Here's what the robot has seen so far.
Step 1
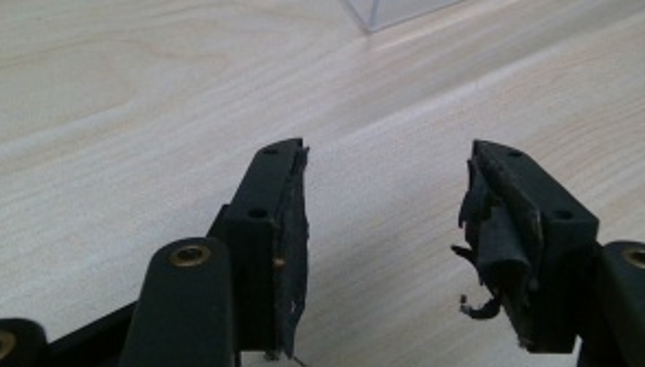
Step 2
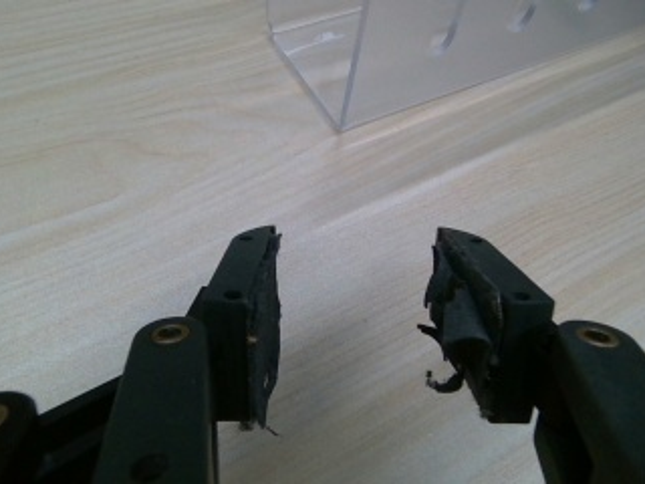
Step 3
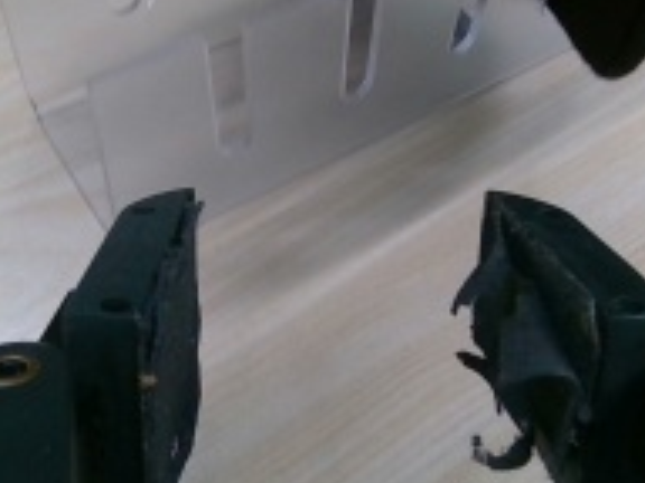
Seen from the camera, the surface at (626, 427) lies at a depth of 80 mm.
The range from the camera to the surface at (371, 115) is 219 mm.
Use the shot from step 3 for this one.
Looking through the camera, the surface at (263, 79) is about 172 mm away.
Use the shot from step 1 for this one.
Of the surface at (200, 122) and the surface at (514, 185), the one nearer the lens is the surface at (514, 185).
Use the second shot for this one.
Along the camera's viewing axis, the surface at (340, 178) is 164 mm out.
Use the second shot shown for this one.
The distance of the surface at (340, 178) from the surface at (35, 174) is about 108 mm.
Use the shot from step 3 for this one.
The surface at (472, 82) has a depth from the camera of 241 mm.
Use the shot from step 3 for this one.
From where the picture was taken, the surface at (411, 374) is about 192 mm away.
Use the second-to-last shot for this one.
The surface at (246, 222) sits 151 mm from the camera.
